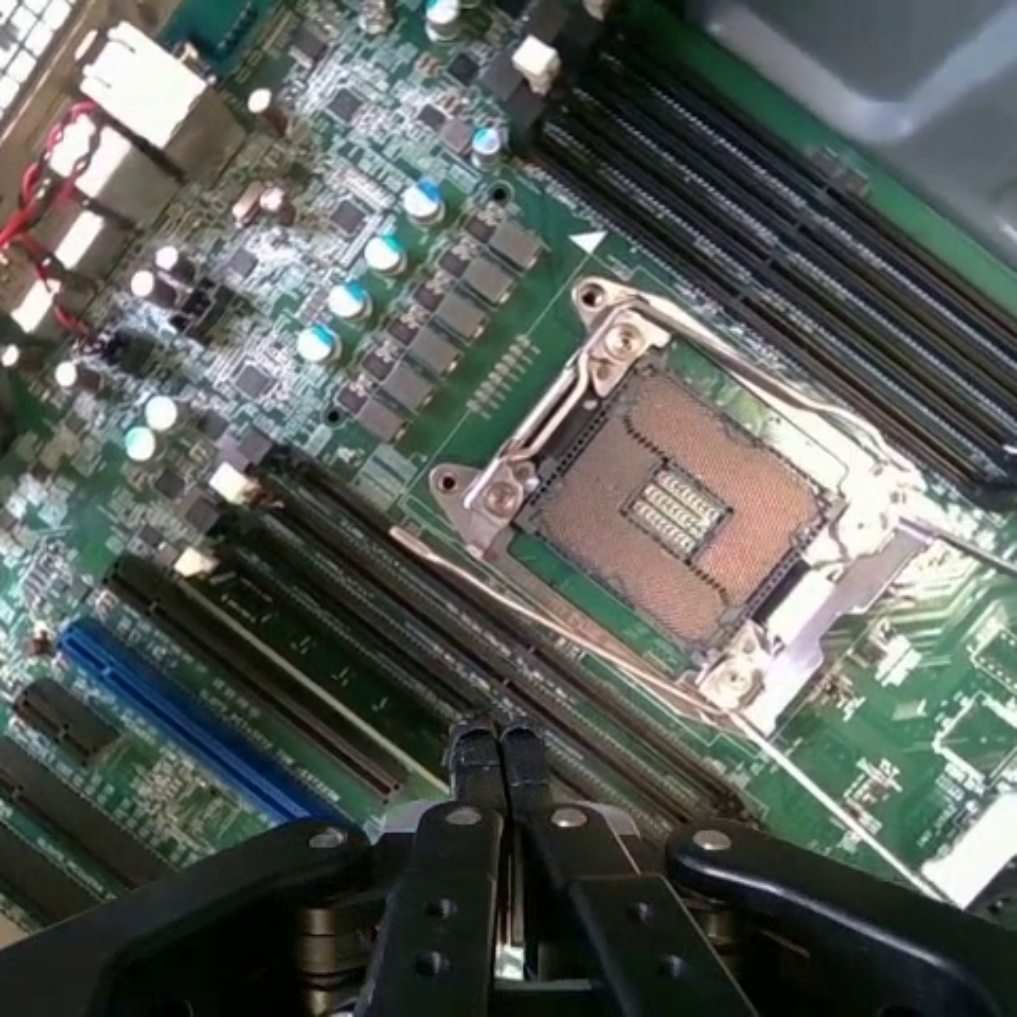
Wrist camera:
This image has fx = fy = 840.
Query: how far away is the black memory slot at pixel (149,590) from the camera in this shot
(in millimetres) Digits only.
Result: 203
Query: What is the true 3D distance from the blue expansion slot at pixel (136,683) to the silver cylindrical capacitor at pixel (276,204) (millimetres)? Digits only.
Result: 119
